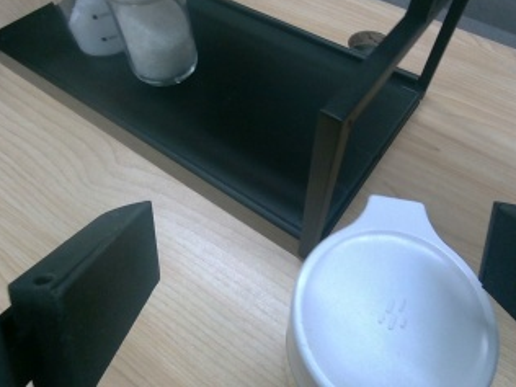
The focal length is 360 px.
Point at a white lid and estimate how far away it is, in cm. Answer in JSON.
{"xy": [394, 324], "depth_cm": 9.4}
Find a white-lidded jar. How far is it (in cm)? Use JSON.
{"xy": [151, 15], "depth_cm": 27.7}
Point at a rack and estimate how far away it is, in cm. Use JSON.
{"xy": [283, 118], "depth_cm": 31.7}
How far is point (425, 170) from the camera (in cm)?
28.2
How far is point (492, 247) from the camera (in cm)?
9.1
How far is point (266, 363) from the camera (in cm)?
21.8
